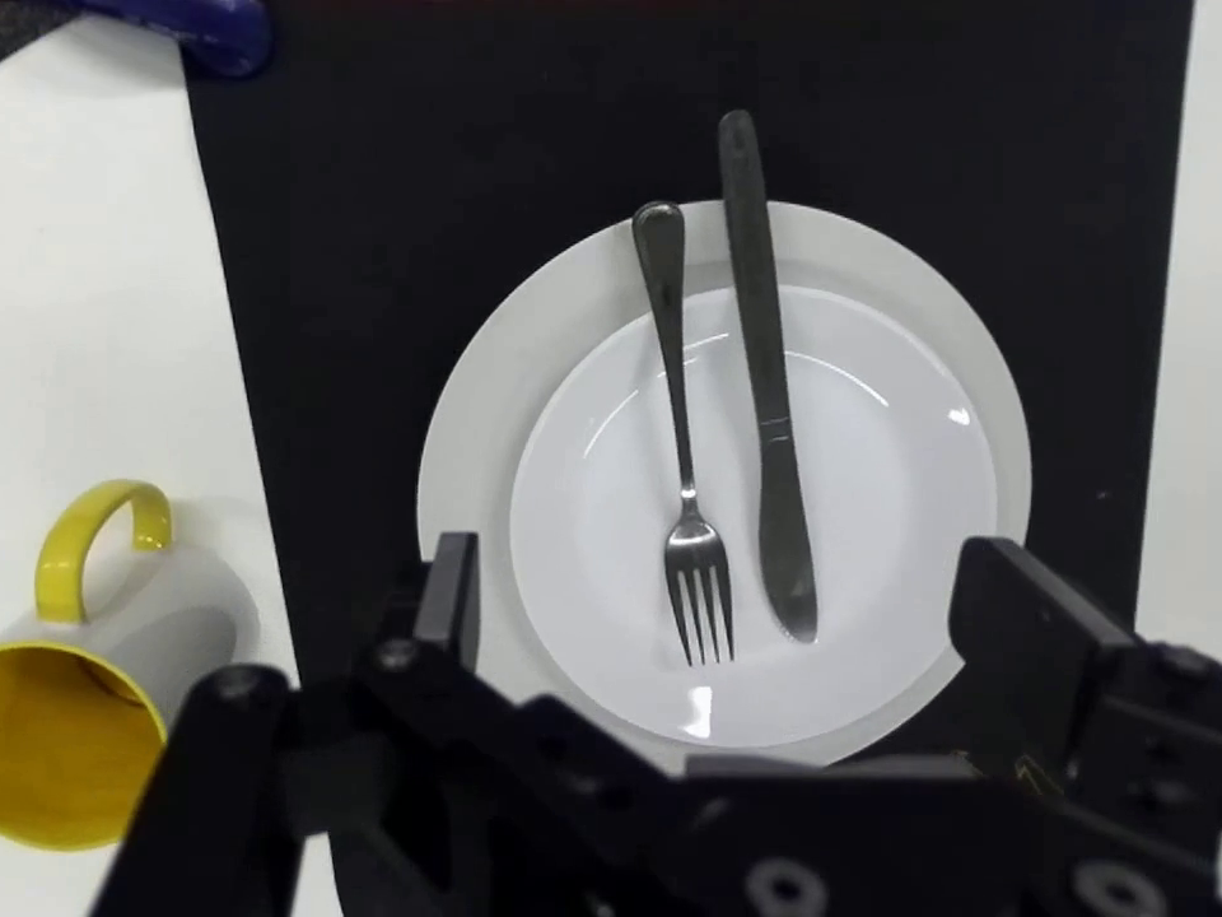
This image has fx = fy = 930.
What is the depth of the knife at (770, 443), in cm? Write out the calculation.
Physical size ≈ 20.5 cm
Edges: (730, 112), (795, 638)
Size in the image = √((795 - 730)² + (638 - 112)²) = 530 px
Depth = focal length · physical size / size in the image = 930 · 20.5 / 530 = 36.0 cm
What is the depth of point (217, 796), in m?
0.092
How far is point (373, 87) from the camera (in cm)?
34.5
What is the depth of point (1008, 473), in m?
0.356
